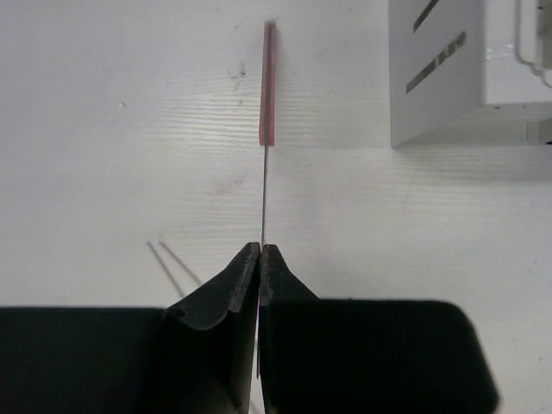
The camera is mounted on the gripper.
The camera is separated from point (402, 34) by 21.8 cm.
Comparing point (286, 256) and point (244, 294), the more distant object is point (286, 256).
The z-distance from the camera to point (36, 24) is 26.1 cm.
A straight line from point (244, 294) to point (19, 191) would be 27.1 cm long.
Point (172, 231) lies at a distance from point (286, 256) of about 9.2 cm.
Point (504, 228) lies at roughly 25.0 cm from the camera.
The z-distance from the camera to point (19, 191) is 27.0 cm.
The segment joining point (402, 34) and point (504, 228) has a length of 15.9 cm.
